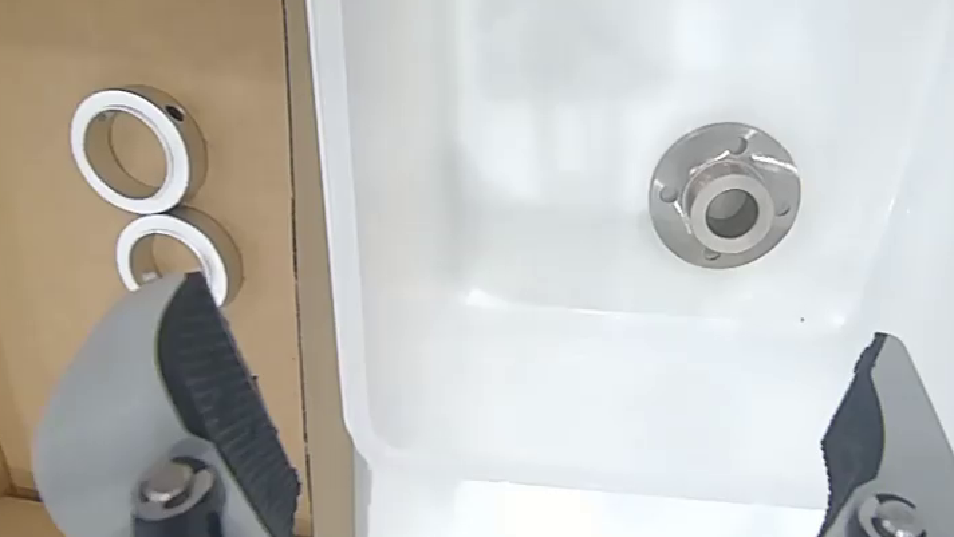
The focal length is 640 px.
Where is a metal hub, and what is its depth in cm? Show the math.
Pixel: (722, 193)
Opposite edges: (652, 219), (796, 171)
Size in pixels = √((796 − 652)² + (219 − 171)²) = 152 px
Real size ≈ 5.6 cm
Distance from the camera = focal length × real size / size in pixels = 640 × 5.6 / 152 = 23.6 cm
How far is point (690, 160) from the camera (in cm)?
23.9
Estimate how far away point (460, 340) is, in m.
0.29
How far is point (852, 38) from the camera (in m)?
0.22
